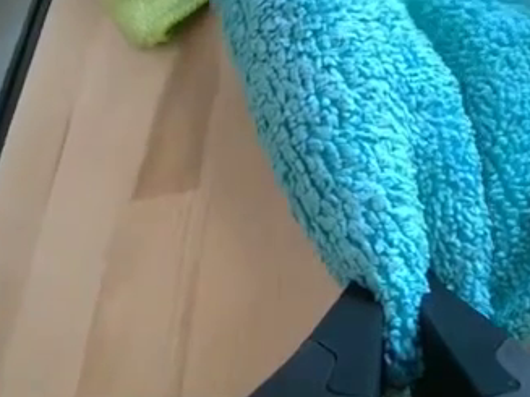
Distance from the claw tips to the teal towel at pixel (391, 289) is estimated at 1.8 cm.
